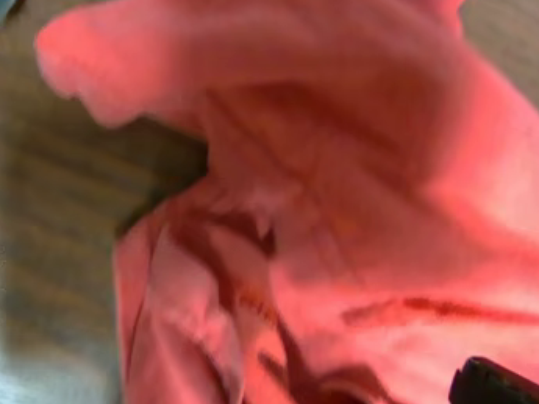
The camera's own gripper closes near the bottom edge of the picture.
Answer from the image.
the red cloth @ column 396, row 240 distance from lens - 6.1 in
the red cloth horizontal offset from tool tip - Right 2.3 in
